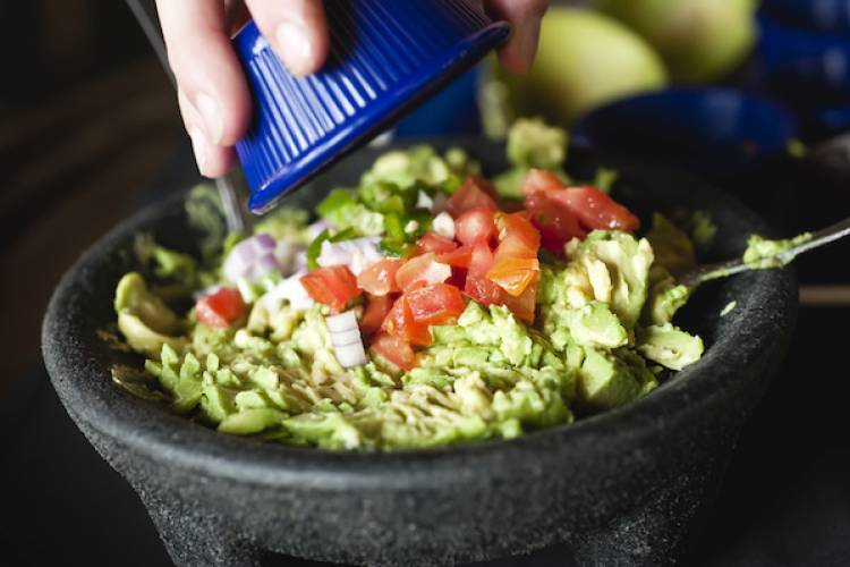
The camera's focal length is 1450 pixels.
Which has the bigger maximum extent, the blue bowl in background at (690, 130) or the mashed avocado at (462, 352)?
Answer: The mashed avocado.
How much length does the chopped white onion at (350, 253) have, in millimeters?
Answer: 19 millimeters.
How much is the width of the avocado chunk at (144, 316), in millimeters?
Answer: 16 millimeters.
